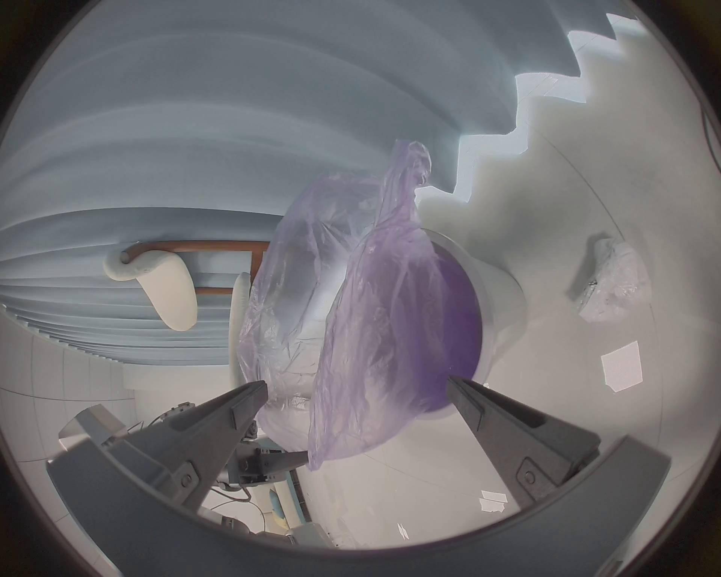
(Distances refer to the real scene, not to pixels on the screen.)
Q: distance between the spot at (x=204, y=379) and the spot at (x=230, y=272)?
3245 mm
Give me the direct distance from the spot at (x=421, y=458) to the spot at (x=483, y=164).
795 mm
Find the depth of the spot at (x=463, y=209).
388 mm
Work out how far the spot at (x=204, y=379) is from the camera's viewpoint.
2498 mm
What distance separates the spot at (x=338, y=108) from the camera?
212 mm
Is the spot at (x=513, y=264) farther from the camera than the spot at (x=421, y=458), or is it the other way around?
the spot at (x=421, y=458)
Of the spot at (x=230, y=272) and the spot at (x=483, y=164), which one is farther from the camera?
the spot at (x=230, y=272)
